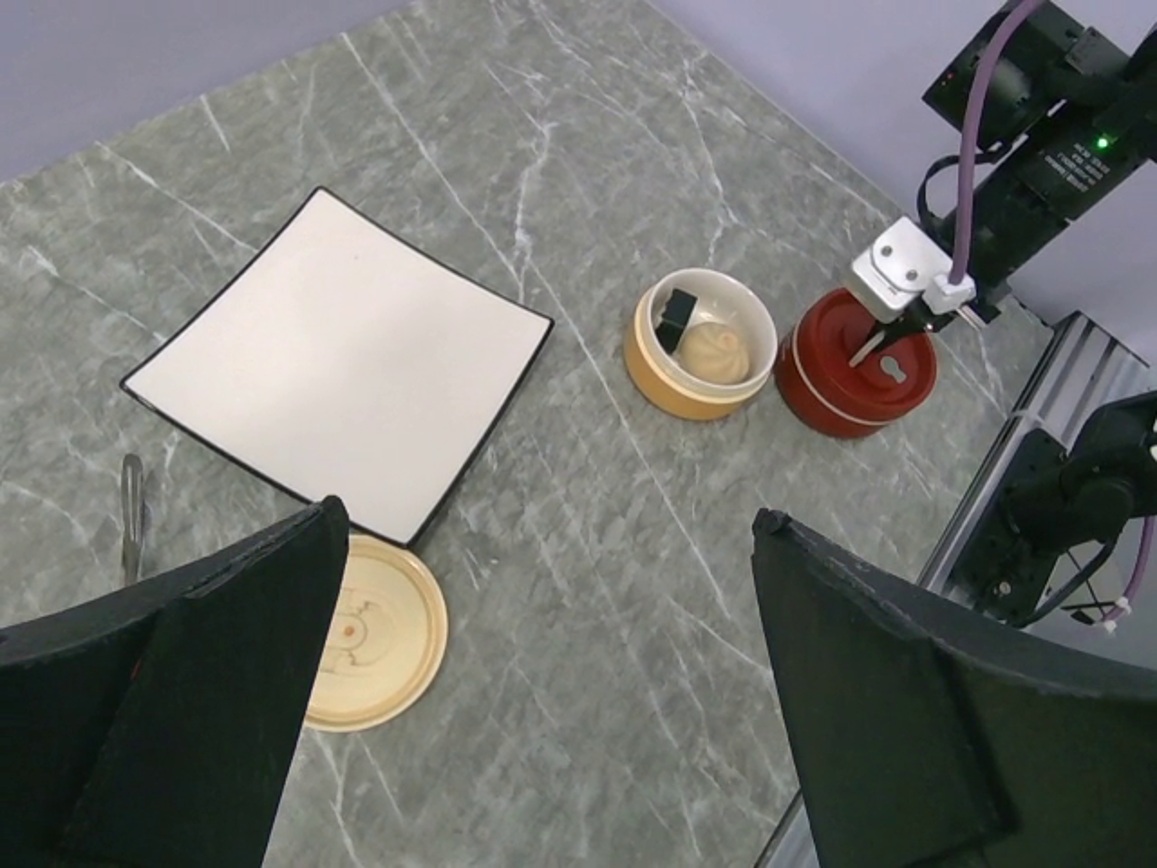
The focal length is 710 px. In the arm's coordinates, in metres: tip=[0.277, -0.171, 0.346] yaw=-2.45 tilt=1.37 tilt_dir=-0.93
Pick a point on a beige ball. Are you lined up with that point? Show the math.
Beige ball: at (713, 351)
Spot straight below the gripper: (440, 706)
Error right in the image ≈ 0.179 m
Error up in the image ≈ 0.260 m
Image right, in the arm's axes = (cos(yaw), sin(yaw)) = (cos(-2.45), sin(-2.45)) = (-0.770, -0.638)
Image up, in the arm's axes = (-sin(yaw), cos(yaw)) = (0.638, -0.770)
Move = error right · image right + error up · image up = 0.179 · (-0.770, -0.638) + 0.260 · (0.638, -0.770) = (0.028, -0.314) m
New position = tip + move = (0.277, -0.171) + (0.028, -0.314) = (0.305, -0.485) m
Distance to move = √(0.028² + (-0.314)²) = 0.315 m
Lined up (within 0.02 m)? 0.315 ≥ 0.02, so no
